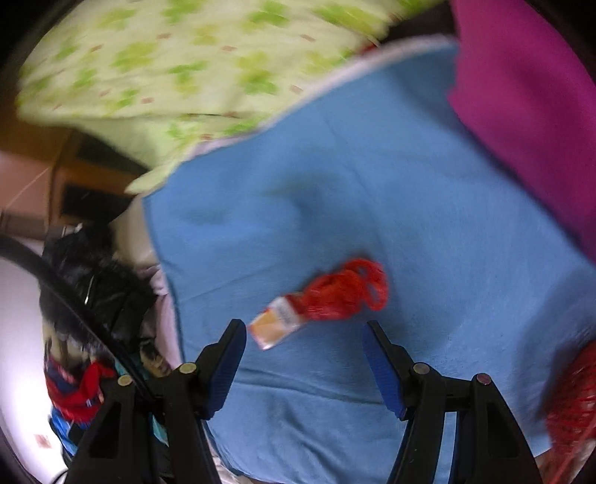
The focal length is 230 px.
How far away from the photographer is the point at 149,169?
0.732 metres

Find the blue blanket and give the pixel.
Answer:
(372, 178)

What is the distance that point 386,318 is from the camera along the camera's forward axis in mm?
270

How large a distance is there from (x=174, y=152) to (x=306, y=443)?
74.0cm

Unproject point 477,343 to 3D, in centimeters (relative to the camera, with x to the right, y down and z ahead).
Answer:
(21.5, 10.0, 20.5)

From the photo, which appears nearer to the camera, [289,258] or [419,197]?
[419,197]

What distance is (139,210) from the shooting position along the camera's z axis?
1.935 ft

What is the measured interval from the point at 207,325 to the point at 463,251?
48.0 centimetres

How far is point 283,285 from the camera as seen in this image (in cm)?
35.5

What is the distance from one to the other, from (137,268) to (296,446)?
0.685m

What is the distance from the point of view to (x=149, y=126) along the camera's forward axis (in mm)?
542

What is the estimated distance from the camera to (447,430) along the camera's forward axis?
196mm

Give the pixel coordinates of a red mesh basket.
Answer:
(573, 406)

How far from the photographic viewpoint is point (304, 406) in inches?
12.60

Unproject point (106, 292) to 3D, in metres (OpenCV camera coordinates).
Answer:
(-0.633, 0.099, 0.535)

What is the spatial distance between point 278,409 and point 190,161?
52.8 centimetres

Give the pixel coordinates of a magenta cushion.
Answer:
[529, 96]

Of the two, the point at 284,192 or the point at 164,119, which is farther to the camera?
the point at 164,119

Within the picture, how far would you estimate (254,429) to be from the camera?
0.365m

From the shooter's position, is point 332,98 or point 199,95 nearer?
point 332,98

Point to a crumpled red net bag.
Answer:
(344,286)
